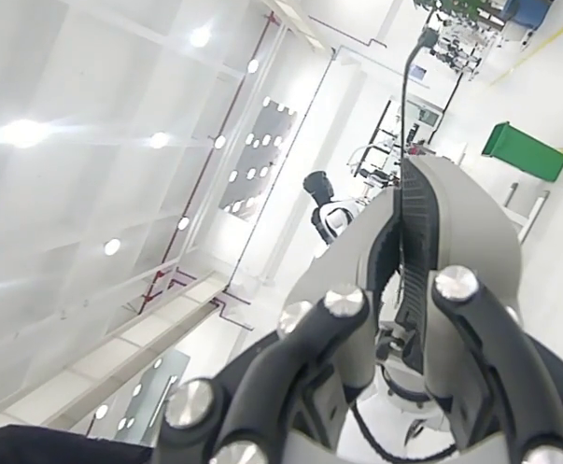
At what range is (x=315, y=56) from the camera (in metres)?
7.239

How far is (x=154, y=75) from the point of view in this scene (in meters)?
5.734

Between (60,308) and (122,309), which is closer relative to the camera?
(60,308)

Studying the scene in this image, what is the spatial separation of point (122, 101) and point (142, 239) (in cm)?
225.3

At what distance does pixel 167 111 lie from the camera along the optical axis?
621.4cm

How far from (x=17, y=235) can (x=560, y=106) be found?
5.292m

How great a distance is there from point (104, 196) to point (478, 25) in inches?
209.76

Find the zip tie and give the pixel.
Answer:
(404, 94)

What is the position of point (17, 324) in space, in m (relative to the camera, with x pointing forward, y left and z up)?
(5.696, 2.695, -0.927)

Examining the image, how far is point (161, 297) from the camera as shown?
25.597 ft

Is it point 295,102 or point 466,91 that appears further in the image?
point 295,102

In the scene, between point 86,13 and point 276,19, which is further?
point 276,19

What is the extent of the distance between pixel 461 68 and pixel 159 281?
6.025 metres

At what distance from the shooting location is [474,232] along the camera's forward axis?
0.088 meters

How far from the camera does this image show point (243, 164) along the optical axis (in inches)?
300.03

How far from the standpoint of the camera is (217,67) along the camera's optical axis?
670.1 cm

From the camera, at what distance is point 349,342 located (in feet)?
0.278

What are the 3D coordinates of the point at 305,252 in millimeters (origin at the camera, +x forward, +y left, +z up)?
(7623, -518, -321)
